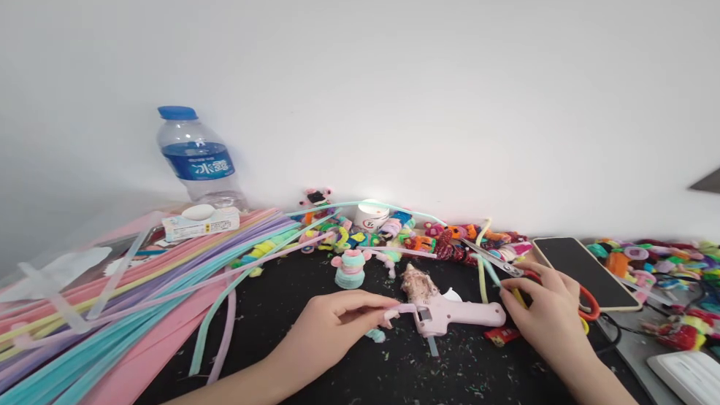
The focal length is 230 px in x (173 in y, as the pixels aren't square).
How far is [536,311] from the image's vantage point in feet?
0.74

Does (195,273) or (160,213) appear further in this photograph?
(160,213)

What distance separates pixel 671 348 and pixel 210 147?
26.61 inches

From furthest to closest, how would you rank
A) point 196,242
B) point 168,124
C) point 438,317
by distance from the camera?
point 196,242
point 168,124
point 438,317

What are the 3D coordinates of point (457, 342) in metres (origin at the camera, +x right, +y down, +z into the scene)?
(0.116, 0.216, 0.257)

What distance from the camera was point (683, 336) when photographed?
224 millimetres

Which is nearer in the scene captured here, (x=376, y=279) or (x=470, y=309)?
(x=470, y=309)

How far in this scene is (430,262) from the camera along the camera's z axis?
0.36 metres

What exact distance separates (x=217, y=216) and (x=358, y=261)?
22.1 centimetres

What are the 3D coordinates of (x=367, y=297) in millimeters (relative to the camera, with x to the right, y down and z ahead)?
(12, 127, 237)

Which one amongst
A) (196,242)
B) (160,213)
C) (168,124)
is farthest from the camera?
(160,213)

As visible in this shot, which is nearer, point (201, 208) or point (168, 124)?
point (168, 124)

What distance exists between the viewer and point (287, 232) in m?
0.37

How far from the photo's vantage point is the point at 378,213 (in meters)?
0.37

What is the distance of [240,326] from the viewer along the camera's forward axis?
28.3 centimetres

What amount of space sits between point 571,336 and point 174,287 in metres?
0.43

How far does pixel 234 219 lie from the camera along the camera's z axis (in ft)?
1.19

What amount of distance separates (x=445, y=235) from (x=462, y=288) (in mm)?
100

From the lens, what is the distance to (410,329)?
0.27 m

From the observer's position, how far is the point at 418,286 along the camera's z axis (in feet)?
0.97

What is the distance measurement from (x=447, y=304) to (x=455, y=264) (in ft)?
0.33

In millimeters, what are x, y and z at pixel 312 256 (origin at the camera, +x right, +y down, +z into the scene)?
(-65, 107, 363)

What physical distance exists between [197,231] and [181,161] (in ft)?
0.42
